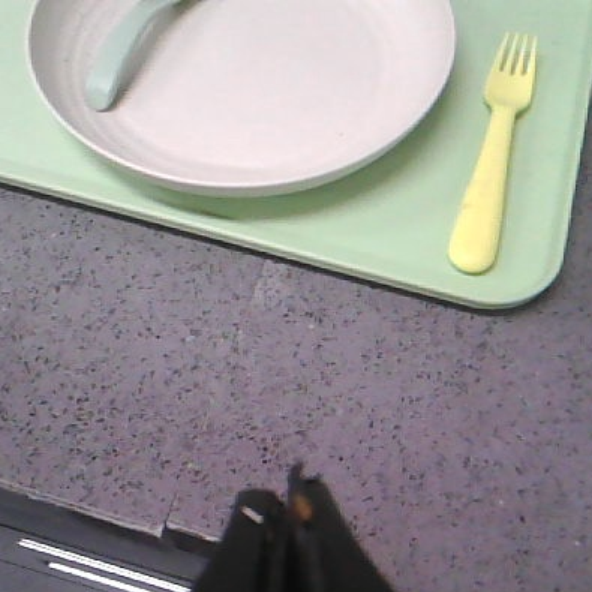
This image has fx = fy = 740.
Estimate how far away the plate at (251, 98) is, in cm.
36.6
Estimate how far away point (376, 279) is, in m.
0.338
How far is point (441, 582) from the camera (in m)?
0.281
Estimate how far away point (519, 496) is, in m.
0.297
